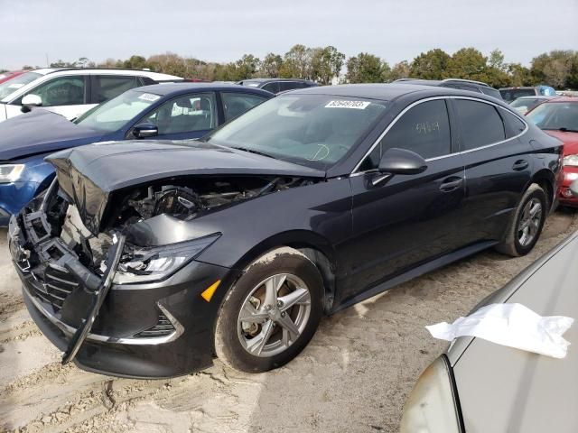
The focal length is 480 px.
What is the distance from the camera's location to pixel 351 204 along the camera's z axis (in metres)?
2.87

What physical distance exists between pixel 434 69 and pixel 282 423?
43949mm

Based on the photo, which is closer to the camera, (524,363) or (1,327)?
(524,363)

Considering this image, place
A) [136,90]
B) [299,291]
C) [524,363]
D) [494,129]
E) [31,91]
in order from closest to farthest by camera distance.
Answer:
[524,363] < [299,291] < [494,129] < [136,90] < [31,91]

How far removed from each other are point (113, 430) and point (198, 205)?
1175 mm

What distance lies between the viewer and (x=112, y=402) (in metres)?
2.48

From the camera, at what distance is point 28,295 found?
275cm

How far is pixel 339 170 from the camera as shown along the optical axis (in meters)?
2.90

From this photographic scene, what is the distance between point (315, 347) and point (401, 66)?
44.5 meters

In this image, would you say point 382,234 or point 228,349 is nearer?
point 228,349

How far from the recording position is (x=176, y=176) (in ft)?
7.87

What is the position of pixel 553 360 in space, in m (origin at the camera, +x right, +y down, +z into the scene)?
(0.81, 0.44, 1.46)

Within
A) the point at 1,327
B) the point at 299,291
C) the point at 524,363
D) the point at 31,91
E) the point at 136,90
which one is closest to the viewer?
the point at 524,363

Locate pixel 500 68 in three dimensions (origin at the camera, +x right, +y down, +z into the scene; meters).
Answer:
(19.45, -13.64, 43.75)

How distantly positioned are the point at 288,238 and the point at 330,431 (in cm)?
98

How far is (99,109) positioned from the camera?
5879 millimetres

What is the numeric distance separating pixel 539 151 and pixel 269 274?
318cm

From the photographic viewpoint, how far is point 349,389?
2.63 metres

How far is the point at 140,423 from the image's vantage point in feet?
7.66

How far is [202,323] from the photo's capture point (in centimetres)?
233

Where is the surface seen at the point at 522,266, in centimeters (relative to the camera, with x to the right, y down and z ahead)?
(214, 46, 438)

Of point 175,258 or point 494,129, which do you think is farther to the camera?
point 494,129

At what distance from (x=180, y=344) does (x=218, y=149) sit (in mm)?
1430
